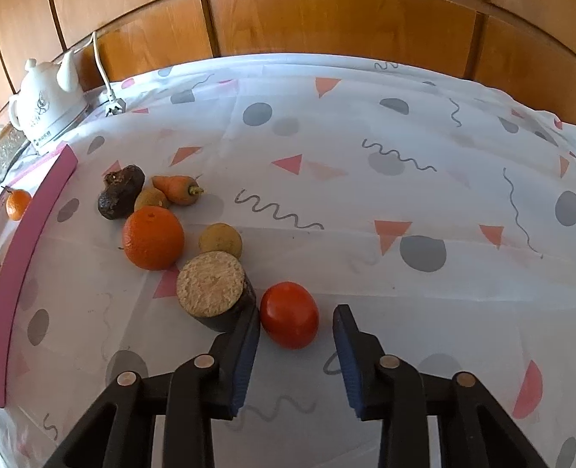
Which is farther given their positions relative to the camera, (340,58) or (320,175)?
(340,58)

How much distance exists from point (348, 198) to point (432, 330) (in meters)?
0.102

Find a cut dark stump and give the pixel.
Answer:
[214, 291]

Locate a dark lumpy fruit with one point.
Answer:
(120, 191)

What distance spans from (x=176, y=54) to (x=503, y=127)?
0.474 metres

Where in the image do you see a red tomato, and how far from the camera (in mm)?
[289, 314], 105 mm

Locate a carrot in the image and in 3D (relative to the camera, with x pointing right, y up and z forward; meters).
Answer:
[178, 188], at (-0.077, 0.032, 0.170)

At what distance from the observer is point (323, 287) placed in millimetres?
138

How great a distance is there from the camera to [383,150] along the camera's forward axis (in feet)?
0.677

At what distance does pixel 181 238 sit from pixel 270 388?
0.097 metres

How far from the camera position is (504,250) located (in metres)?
0.136

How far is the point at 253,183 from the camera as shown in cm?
19.2

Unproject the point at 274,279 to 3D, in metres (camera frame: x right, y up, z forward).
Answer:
(-0.007, -0.025, 0.144)

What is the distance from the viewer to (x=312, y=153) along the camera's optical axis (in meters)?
0.209

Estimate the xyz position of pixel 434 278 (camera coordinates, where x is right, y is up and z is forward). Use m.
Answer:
(0.084, -0.025, 0.132)

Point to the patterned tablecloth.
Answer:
(387,209)

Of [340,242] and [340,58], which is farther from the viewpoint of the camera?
[340,58]

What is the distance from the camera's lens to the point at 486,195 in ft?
0.555

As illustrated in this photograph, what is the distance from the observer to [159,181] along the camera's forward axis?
0.597 feet

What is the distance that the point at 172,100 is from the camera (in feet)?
0.833

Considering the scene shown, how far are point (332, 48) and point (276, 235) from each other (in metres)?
0.304

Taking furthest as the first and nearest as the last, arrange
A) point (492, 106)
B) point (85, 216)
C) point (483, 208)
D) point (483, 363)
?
point (492, 106) > point (85, 216) > point (483, 208) > point (483, 363)
